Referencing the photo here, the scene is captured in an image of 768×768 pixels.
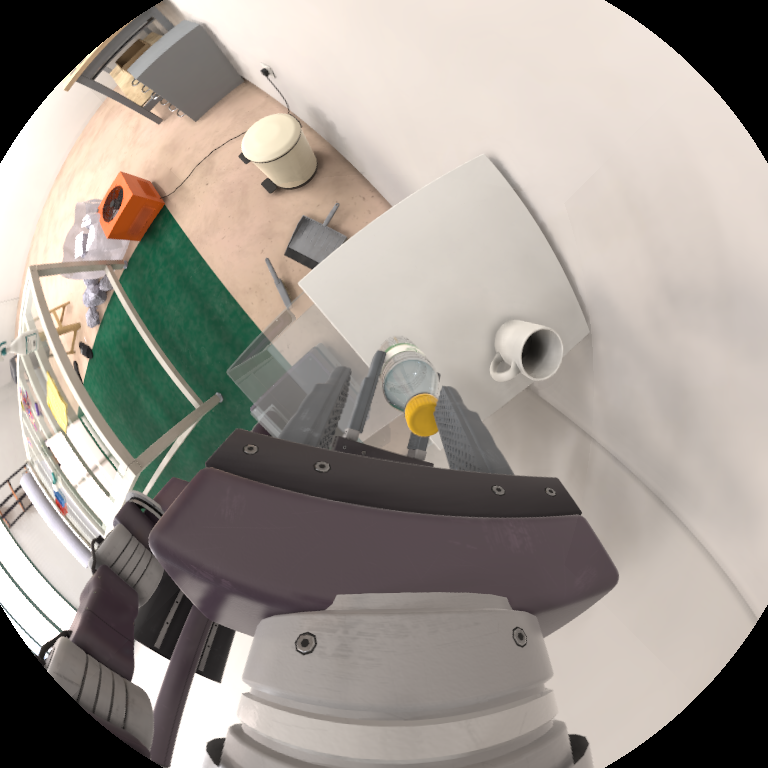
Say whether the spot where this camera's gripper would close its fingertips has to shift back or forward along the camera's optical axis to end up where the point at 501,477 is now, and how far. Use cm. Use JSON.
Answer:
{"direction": "back", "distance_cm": 11.1}

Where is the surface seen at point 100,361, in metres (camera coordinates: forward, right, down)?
(1.261, -2.271, -0.180)

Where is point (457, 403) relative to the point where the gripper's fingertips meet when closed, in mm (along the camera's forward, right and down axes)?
(-31, 37, 6)

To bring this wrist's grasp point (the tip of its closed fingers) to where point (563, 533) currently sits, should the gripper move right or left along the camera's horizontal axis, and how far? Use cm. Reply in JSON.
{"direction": "right", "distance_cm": 4.1}

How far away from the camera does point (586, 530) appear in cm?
5.2

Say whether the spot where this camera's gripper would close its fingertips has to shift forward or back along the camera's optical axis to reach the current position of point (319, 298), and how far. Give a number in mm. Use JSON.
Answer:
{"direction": "forward", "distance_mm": 206}

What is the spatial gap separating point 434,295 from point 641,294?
0.33 meters

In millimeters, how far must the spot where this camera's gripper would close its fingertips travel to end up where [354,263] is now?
272

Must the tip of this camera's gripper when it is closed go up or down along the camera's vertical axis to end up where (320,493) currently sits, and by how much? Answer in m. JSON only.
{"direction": "down", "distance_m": 0.020}

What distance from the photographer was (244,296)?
47.18 inches

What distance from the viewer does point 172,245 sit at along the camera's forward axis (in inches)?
41.75

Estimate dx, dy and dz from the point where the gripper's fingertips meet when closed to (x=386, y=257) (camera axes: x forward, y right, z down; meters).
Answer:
(0.187, -0.003, -0.197)

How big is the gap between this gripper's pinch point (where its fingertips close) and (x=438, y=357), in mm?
260

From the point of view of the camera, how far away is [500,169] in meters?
0.33

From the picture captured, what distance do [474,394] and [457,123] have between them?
0.51 metres

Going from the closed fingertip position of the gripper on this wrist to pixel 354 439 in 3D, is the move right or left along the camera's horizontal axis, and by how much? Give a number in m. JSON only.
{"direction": "left", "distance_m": 0.038}

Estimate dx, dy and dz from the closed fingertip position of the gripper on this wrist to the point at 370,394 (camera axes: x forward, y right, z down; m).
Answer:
(0.108, -0.022, 0.006)

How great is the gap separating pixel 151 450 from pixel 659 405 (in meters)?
1.56

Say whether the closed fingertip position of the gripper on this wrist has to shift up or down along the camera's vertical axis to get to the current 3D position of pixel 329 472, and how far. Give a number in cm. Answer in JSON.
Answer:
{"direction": "down", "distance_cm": 1.7}

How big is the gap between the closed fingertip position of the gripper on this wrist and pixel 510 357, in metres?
0.26
